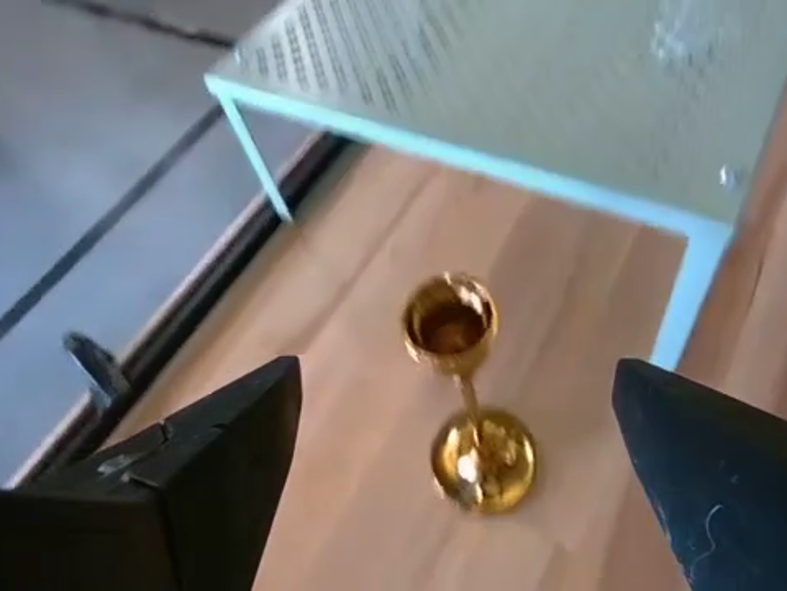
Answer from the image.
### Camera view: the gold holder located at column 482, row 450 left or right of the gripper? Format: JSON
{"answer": "right"}

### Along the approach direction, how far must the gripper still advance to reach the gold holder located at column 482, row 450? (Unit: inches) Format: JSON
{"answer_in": 7.3}

